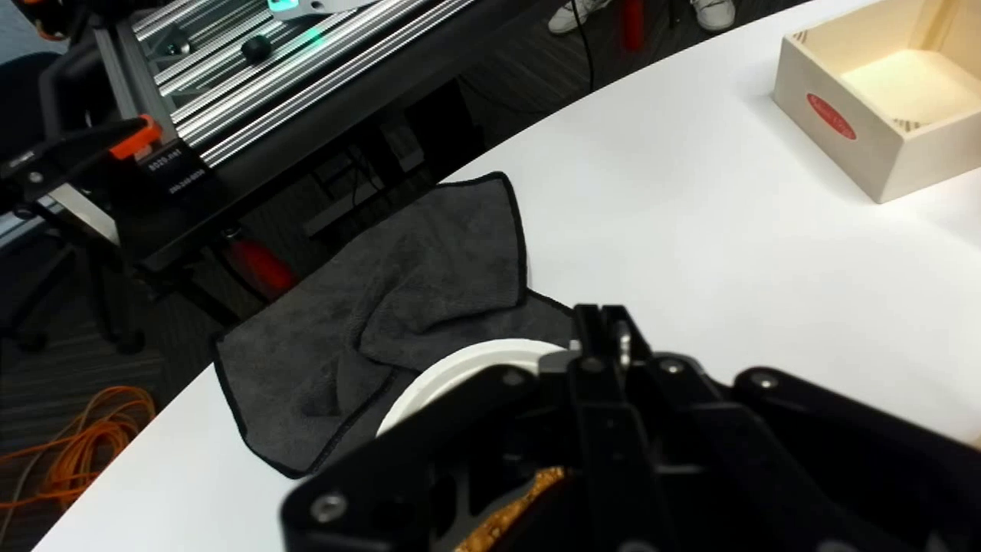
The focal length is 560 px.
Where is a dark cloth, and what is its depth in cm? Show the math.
Location: (420, 294)
Endpoints: (228, 401), (524, 254)
Size in pixels = √((524 − 228)² + (401 − 254)²) = 330 px
Real size ≈ 25.8 cm
Depth = focal length × real size / size in pixels = 560 × 25.8 / 330 = 43.8 cm
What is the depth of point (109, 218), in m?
0.466
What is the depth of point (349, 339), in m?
0.391
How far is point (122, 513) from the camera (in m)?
0.421
